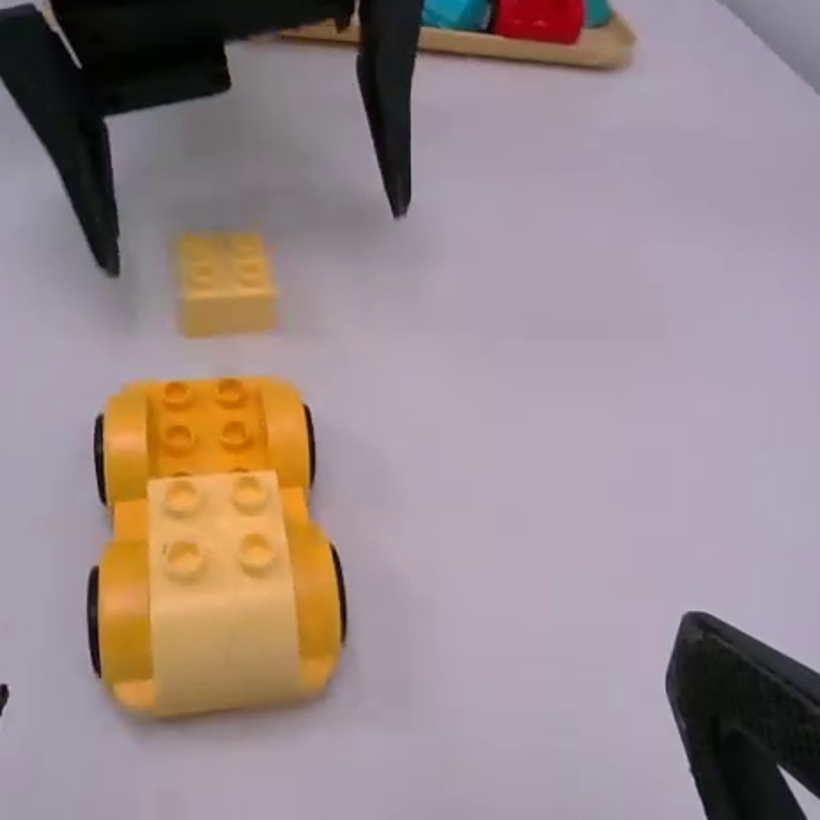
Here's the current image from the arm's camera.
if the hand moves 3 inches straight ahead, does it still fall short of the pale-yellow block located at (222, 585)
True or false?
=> False
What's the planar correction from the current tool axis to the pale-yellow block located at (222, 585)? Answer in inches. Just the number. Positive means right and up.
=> [-1.0, -1.2]
